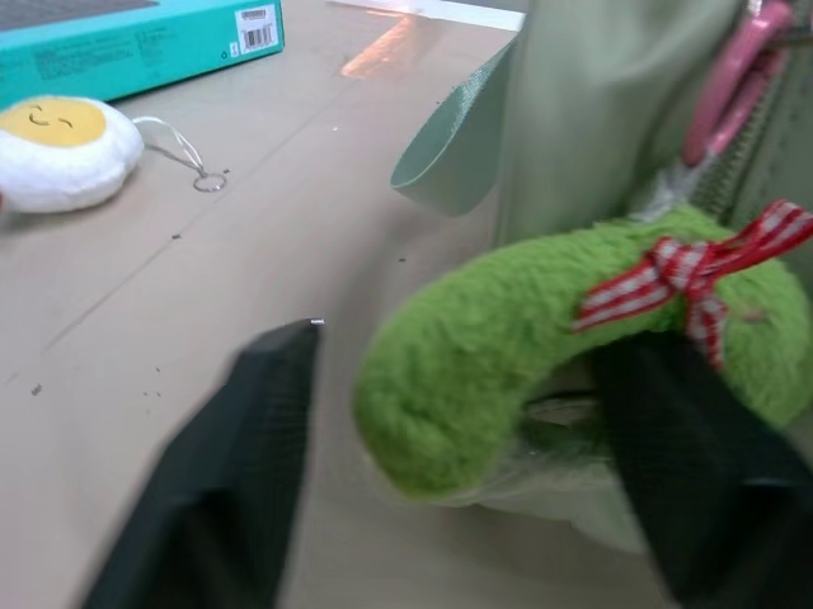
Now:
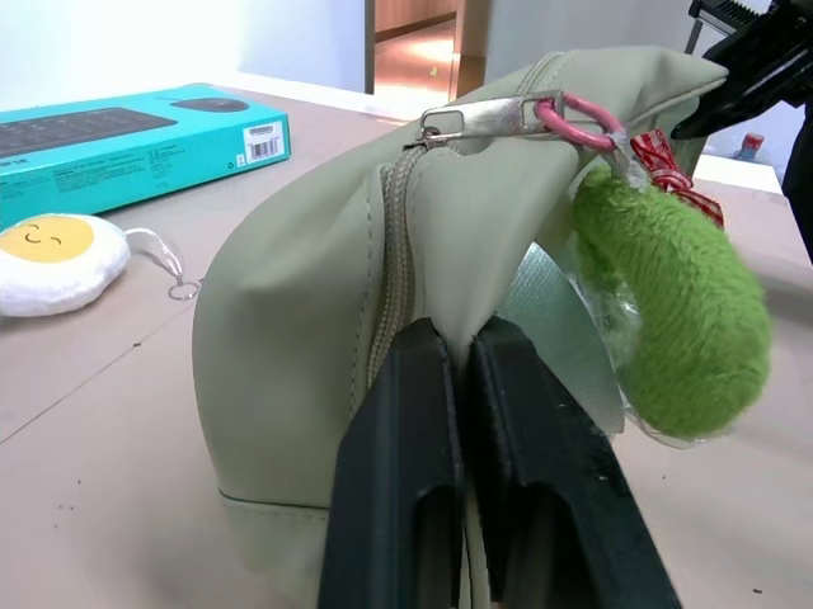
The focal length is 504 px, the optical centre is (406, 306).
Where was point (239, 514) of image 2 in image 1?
hidden
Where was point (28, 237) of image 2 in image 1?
[33, 119]
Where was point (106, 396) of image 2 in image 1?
[158, 288]
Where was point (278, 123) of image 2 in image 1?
[271, 7]
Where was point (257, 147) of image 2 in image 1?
[250, 35]
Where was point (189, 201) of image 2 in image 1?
[186, 94]
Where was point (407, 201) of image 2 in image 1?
out of view
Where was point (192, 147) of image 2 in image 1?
[183, 32]
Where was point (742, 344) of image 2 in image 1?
moved
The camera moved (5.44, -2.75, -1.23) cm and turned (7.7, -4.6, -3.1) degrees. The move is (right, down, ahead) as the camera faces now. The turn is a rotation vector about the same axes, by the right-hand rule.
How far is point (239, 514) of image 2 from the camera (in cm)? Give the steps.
In image 1: hidden, so can't triangulate
Depth ≈ 12.6 cm
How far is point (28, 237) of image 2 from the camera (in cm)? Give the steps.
In image 1: (33, 119)
Lens distortion: small
Corrected for the turn = (33, 119) rotated by (-7.7, 4.6, 3.1) degrees = (113, 183)
Disparity in x = 113 − 28 = 85 px
Pixels from centre = 113 − 406 = -293 px
Depth = (focal length × move right − pixels from centre × move ahead) ÷ disparity = (504 × 5.44 − (-293) × (-1.23)) ÷ 85 = (2741.76 − 360.39) ÷ 85 = 2381.37 ÷ 85 = 28.0 cm
